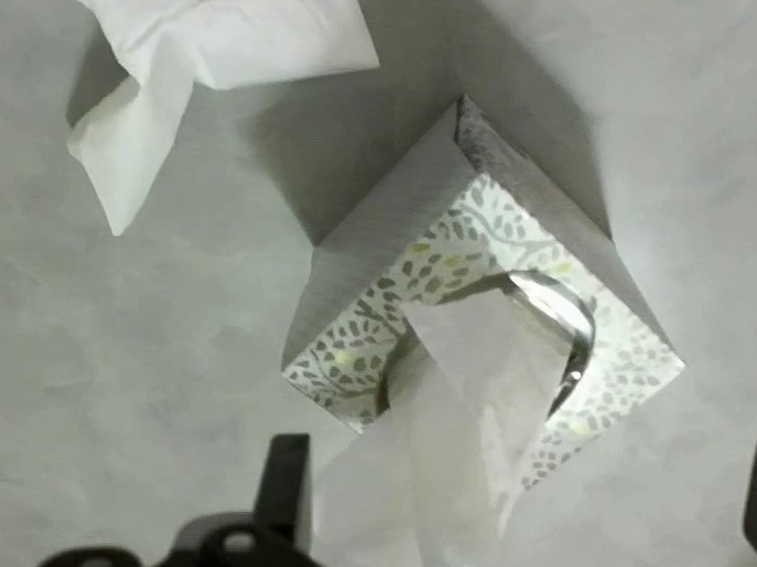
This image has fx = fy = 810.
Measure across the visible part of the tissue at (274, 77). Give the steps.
True size ≈ 12.5 cm
Opposite edges: (101, 101), (376, 64)
Apparent size = √((376 − 101)² + (101 − 64)²) = 277 px
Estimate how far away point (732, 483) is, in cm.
49.0
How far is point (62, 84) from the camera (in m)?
0.39
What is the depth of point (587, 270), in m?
0.29
